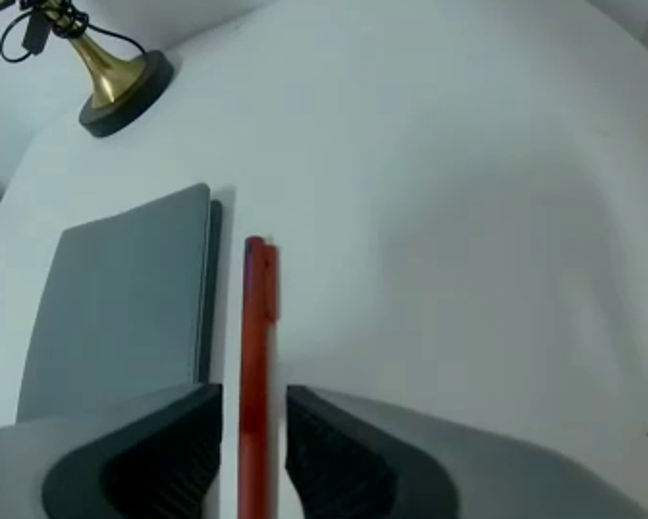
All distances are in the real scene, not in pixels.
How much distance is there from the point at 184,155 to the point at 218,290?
125 millimetres

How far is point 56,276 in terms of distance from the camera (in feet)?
0.539

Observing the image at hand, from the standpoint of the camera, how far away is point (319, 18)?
0.245 m

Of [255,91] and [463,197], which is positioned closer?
[463,197]

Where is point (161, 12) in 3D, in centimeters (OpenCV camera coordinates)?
(-19.5, -32.4, 26.3)

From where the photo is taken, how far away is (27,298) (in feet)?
0.602

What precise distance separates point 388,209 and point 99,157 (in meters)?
0.295

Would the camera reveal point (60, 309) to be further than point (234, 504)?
Yes

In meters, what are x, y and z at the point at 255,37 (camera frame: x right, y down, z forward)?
(-0.062, -0.237, 0.256)

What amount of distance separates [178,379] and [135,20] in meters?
0.437

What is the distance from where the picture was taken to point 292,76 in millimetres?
212

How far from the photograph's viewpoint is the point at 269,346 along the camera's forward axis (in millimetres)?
132

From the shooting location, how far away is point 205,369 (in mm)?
127

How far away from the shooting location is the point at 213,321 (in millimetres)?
140

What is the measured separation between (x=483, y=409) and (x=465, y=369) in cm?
1.8

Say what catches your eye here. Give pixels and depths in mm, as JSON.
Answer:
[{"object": "pen", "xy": [257, 361], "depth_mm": 126}, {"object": "notebook", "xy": [122, 301], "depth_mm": 146}]

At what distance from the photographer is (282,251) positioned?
15.3 centimetres

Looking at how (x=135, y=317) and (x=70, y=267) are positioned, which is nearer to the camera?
(x=135, y=317)
